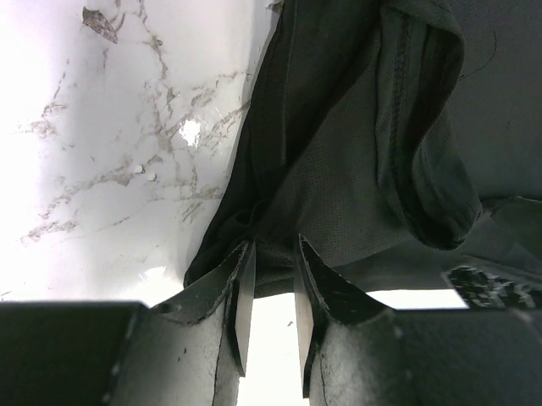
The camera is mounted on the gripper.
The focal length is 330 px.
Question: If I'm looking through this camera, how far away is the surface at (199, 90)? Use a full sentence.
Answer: The distance between the lens and the surface at (199, 90) is 11.7 cm.

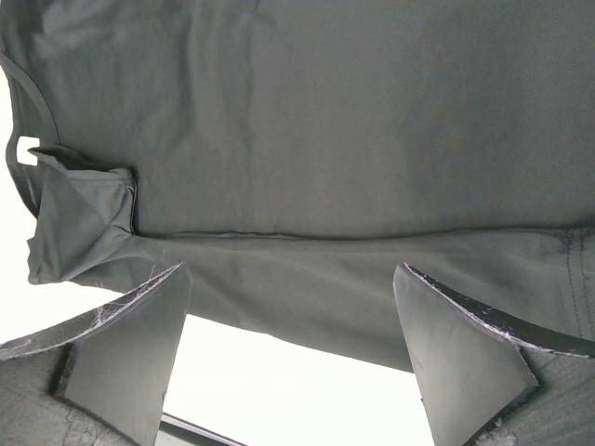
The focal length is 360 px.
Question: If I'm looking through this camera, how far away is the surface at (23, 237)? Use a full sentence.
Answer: The distance between the lens and the surface at (23, 237) is 46.9 cm.

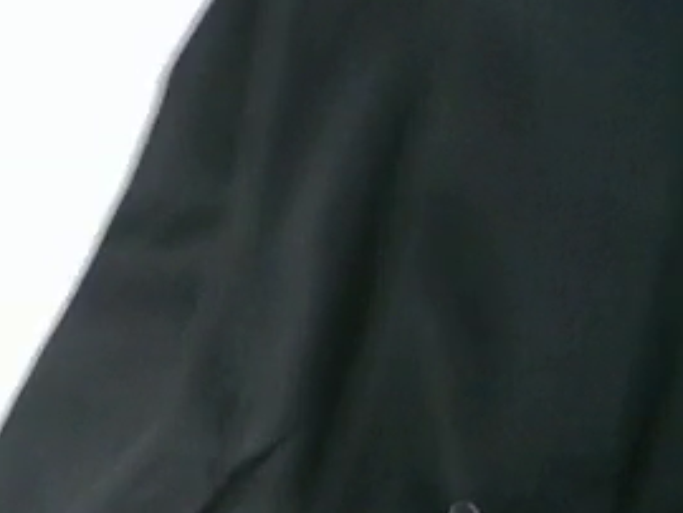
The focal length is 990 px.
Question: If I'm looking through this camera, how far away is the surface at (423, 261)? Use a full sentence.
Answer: The distance between the lens and the surface at (423, 261) is 18.1 cm.

